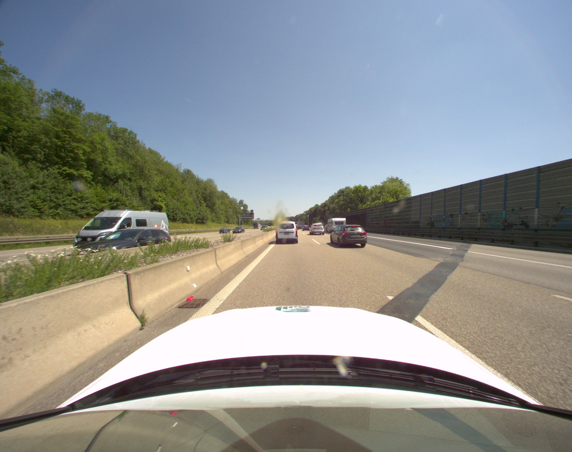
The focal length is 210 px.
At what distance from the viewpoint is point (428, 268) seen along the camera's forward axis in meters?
7.10

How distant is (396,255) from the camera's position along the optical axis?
9816 mm

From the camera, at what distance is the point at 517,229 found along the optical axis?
48.0ft

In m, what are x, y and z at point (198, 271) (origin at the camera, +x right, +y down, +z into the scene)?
(-2.33, 1.18, 5.42)

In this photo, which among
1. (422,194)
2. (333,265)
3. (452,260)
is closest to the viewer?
(333,265)

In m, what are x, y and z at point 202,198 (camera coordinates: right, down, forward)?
(-31.61, -9.27, 77.53)

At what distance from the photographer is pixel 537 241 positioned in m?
13.4

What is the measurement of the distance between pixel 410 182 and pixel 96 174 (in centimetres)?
6344

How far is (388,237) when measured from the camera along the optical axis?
72.8ft

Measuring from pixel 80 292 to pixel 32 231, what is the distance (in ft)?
85.6

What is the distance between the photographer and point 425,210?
973 inches

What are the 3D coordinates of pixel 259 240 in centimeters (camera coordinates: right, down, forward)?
(-220, 109, 1550)

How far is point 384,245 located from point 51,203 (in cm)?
3636

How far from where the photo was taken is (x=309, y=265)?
7732 millimetres

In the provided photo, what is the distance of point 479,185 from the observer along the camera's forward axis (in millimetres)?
17631

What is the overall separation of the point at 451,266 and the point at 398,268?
6.44ft

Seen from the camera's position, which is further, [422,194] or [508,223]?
[422,194]

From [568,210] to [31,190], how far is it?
4537 centimetres

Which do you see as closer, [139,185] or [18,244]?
[18,244]

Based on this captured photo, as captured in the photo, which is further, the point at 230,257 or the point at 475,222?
the point at 475,222

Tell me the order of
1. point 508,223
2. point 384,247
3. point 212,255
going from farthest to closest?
point 508,223, point 384,247, point 212,255

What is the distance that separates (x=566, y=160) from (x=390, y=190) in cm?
3362

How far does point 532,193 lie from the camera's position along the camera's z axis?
45.2ft
